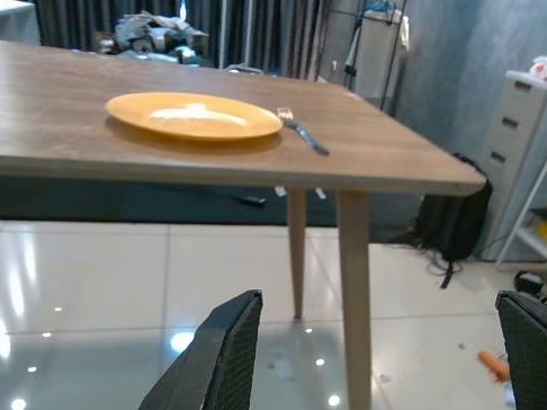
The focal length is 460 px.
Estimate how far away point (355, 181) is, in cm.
54.1
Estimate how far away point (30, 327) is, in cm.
115.3
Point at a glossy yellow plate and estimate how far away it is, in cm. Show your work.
Location: (193, 116)
Opposite edges: (106, 105), (281, 127)
Size in pixels = √((281 - 106)² + (127 - 105)²) = 176 px
Actual size ≈ 21.9 cm
Distance from the camera = focal length · actual size / size in pixels = 460 · 21.9 / 176 = 57.2 cm
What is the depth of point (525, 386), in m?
0.09
